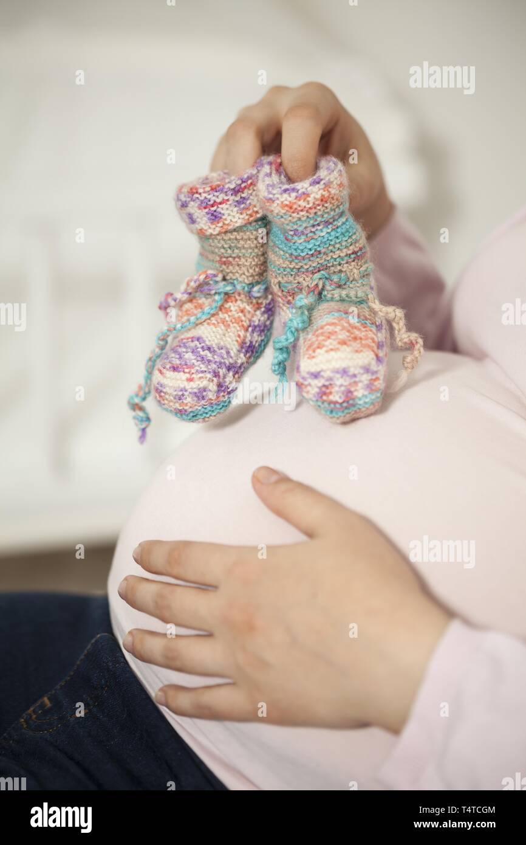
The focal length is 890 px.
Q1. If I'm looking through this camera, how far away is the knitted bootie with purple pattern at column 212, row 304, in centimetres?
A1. approx. 44.2 cm

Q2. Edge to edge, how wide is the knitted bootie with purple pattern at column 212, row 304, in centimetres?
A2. approx. 5.2 cm

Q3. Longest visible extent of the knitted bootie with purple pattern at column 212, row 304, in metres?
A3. approx. 0.130 m

